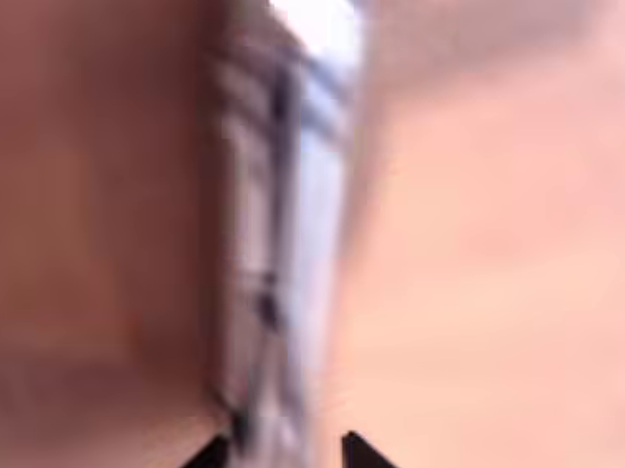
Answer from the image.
Question: How far does the blurred silver cylinder @ <281, 219> lie from the point of view of this shot (cm)?
Answer: 12.2 cm

Question: I want to know how far the blurred silver cylinder @ <281, 219> is from the spot at pixel <417, 159>. Measure in cm.
Answer: 2.8 cm

Question: How much distance lies between the spot at pixel <465, 437> and the spot at pixel <70, 323>, point to point (cm)?
Answer: 10.9 cm

Question: Estimate how far from the lens the spot at pixel <70, 323> is. Measure in cm.
Answer: 12.2 cm

